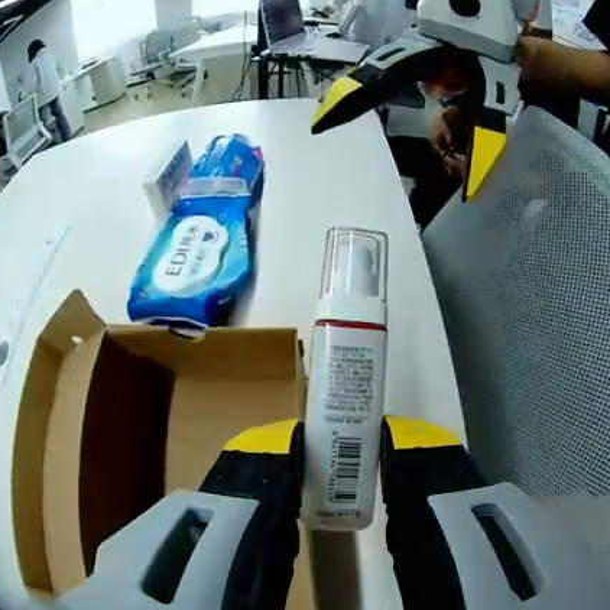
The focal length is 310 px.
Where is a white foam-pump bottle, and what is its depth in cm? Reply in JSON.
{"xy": [350, 375], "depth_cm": 10.2}
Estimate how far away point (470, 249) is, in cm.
31.9
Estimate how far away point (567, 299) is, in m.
0.208
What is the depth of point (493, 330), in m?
0.276
